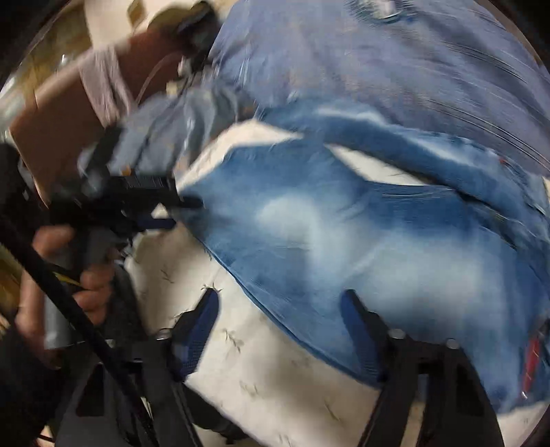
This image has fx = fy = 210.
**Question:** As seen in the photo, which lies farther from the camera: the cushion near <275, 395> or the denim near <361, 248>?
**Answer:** The denim

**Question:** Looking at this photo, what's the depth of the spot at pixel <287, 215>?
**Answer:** 19.0 centimeters

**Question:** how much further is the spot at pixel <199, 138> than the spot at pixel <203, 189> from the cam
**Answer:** 11.5 centimeters

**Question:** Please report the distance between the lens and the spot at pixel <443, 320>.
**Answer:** 10.7 centimeters

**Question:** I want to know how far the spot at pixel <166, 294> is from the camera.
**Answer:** 17.5 centimeters

